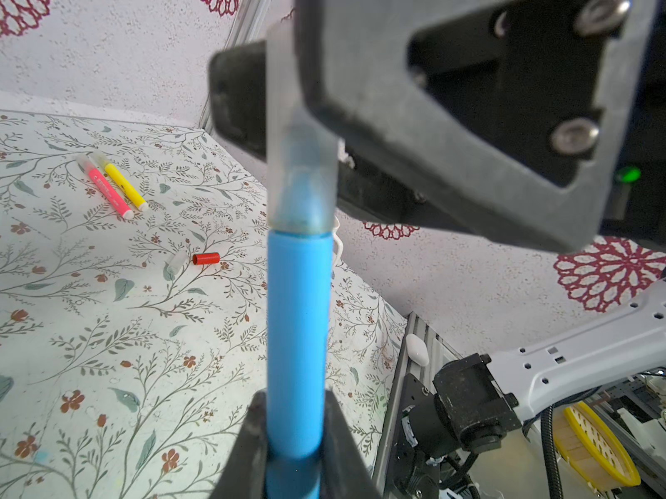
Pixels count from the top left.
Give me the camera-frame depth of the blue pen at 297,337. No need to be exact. Approximately 61 mm
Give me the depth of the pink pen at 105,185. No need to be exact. Approximately 370 mm
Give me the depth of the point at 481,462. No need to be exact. Approximately 498 mm
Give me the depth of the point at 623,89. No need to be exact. Approximately 66 mm
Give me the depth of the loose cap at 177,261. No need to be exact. Approximately 373 mm
